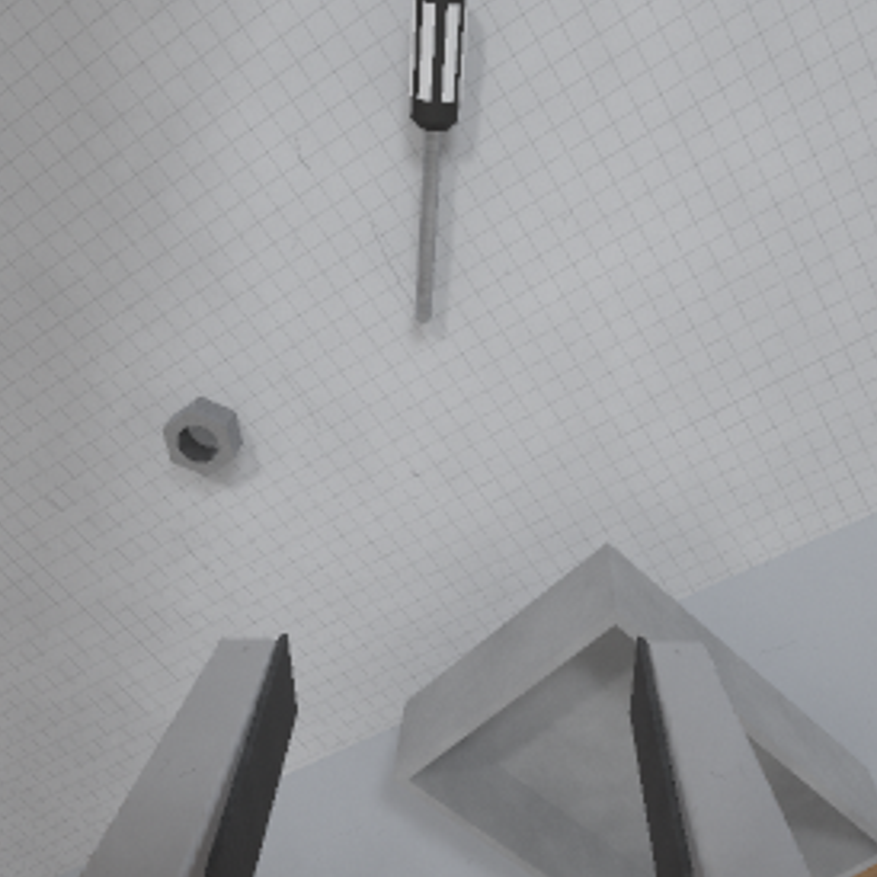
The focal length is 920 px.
Lining the jaws up with the screwdriver @ x=433, y=107 requires a translation of 2 centimeters to the left and 3 centimeters up.
Aligning the claw with the tray @ x=580, y=753 in the tool frame takes 4 centimeters to the right and 27 centimeters down.
Along where the gripper points, the separation between its tips and the tray @ x=580, y=753 is 23 centimeters.
